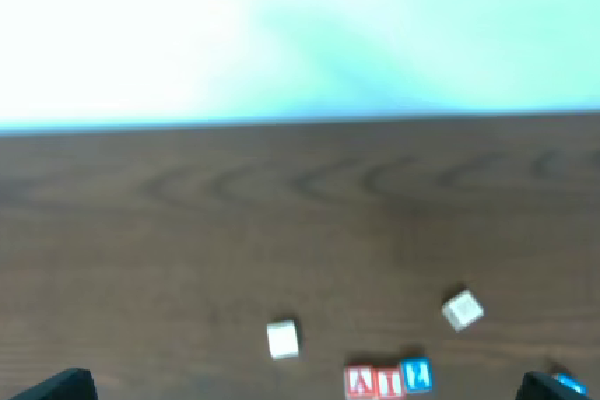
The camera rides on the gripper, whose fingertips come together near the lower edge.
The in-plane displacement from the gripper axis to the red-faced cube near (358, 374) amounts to 2.5 in to the right and 11.1 in down.
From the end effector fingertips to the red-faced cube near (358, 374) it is 16.6 in.
